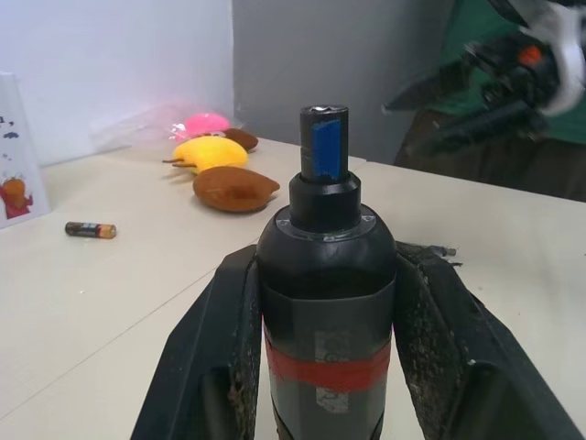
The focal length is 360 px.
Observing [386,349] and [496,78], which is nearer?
[386,349]

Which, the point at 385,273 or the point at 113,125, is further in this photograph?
the point at 113,125

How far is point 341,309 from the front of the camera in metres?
0.076

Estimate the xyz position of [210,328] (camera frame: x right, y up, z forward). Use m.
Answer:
(-0.015, -0.019, 0.065)

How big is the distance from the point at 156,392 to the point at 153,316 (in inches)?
9.09

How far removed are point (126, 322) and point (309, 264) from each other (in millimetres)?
236

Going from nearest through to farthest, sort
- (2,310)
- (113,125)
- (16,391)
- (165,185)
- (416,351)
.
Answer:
1. (416,351)
2. (16,391)
3. (2,310)
4. (165,185)
5. (113,125)

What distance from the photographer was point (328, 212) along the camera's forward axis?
78 mm

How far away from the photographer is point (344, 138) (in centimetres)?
7.6

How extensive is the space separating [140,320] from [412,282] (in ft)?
0.792

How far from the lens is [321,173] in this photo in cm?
7.7

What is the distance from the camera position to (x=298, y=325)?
8.0 centimetres

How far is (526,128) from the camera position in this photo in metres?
0.223

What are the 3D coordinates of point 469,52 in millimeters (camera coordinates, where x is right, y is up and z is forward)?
(131, 127, 265)

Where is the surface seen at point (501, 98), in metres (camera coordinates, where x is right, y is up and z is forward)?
(0.136, 0.081, 0.232)

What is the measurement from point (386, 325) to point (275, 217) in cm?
3.7

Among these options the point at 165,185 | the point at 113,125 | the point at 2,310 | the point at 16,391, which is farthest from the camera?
the point at 113,125

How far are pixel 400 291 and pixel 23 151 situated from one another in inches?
17.06

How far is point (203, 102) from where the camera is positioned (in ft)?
2.600

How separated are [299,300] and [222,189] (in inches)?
14.39

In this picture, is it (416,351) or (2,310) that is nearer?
(416,351)

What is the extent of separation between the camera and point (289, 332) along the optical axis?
0.082 m

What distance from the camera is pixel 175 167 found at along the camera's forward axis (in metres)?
0.565
